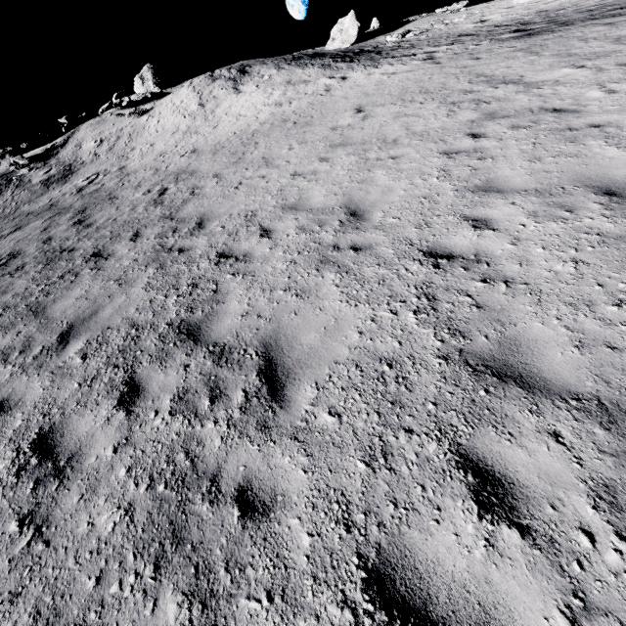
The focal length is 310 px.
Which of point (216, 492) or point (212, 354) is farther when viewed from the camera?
point (212, 354)

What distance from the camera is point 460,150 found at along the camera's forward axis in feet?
24.4

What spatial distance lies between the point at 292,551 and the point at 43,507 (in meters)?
2.66

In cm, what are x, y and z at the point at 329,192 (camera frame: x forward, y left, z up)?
(765, -39, 295)

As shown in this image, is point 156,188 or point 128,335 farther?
point 156,188

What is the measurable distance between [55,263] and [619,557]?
1118 centimetres

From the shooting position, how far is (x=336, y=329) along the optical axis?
13.6ft

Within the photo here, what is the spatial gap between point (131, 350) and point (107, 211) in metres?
8.88

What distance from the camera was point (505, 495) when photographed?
2418 mm

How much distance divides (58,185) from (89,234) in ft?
36.1

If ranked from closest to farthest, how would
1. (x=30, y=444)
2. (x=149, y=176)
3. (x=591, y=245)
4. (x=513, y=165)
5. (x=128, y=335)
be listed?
1. (x=30, y=444)
2. (x=591, y=245)
3. (x=128, y=335)
4. (x=513, y=165)
5. (x=149, y=176)

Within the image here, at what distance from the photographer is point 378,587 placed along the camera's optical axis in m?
2.20

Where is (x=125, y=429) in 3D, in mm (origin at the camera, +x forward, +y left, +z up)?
(3688, 2207, -1377)

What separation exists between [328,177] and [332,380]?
21.4 ft

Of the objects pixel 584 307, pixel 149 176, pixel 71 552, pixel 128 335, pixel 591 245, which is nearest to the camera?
pixel 71 552

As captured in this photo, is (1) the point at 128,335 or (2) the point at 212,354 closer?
(2) the point at 212,354

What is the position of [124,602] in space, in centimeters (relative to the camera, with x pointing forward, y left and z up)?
(245, 147, -226)

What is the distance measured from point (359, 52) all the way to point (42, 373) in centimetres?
3016

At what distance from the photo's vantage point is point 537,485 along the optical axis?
2416 mm

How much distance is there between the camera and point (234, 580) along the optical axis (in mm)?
2414

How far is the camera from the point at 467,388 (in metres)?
3.13

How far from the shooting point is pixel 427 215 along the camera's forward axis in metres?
5.73

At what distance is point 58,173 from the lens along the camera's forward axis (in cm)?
1822
